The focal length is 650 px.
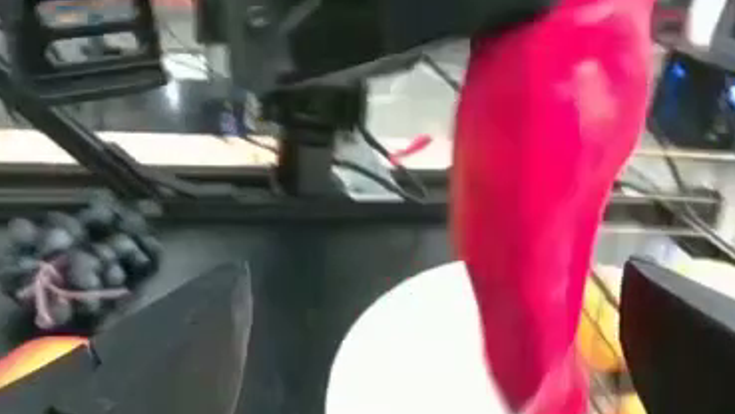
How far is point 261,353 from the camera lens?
40.5 cm

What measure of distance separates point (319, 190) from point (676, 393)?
0.479m

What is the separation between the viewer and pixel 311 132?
53.3cm

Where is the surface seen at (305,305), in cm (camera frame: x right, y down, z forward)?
(-4.3, 6.8, 45.2)

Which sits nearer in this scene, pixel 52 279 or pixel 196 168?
pixel 52 279

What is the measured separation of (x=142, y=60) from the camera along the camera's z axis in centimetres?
16.1

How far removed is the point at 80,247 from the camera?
1.395 ft

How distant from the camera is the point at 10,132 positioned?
633mm

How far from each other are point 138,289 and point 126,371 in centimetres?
40.1

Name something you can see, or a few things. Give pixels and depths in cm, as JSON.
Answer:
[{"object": "red chili", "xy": [558, 130], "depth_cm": 10.3}]

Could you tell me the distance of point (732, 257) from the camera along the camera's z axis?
1.880 feet

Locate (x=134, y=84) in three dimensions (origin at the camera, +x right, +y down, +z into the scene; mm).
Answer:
(-56, -30, 156)

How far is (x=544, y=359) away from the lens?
0.121 metres

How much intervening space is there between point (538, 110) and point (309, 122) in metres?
0.435

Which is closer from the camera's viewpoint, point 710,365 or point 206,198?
point 710,365

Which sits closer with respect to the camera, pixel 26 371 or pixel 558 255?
pixel 558 255

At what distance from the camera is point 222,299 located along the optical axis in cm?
9.1
